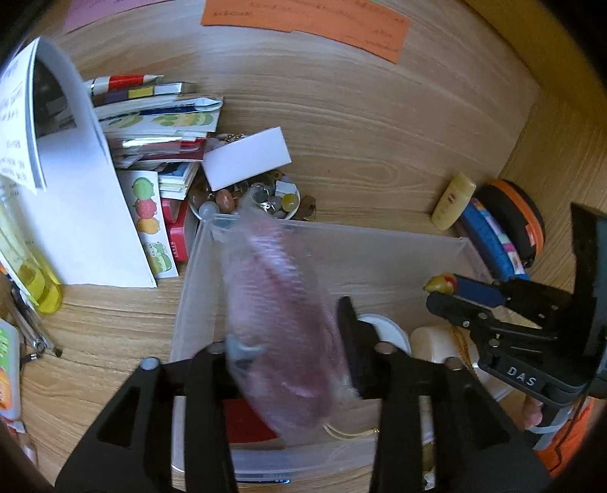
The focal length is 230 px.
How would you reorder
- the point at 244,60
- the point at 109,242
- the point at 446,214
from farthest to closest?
the point at 446,214
the point at 244,60
the point at 109,242

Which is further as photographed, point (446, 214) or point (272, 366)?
point (446, 214)

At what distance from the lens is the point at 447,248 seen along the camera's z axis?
20.8cm

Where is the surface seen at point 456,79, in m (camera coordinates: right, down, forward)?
(0.202, -0.219, 0.199)

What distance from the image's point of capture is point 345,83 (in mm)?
203

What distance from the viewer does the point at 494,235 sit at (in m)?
0.27

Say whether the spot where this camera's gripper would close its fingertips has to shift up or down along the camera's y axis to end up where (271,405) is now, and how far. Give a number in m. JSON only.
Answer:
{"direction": "down", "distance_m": 0.024}

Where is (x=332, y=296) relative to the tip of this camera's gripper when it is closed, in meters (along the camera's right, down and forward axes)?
(0.027, 0.015, 0.087)

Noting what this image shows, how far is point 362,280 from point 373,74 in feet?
0.74

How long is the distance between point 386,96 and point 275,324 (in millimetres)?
266

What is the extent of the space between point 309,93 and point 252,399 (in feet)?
0.84

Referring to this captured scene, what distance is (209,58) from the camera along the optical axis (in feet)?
0.51

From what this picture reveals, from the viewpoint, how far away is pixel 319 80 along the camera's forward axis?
0.647ft

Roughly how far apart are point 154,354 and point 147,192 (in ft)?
0.41

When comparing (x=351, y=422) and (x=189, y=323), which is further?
(x=351, y=422)

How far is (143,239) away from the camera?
0.16 metres

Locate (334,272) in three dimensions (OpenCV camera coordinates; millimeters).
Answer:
(30, 26, 219)

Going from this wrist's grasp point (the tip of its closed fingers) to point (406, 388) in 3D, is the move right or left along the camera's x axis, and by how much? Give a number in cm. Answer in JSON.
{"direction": "right", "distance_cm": 3.2}

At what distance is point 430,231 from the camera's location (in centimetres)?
34.2

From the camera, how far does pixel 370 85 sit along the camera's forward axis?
0.21 metres

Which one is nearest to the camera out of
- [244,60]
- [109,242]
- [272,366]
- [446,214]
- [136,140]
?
[272,366]

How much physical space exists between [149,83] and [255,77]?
104 millimetres

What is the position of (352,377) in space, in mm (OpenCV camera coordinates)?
(18, 50, 76)

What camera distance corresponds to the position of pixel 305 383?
76mm

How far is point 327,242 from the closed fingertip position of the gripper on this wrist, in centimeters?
6.8

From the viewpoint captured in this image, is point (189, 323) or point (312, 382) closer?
point (312, 382)

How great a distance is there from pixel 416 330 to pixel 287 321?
0.431 ft
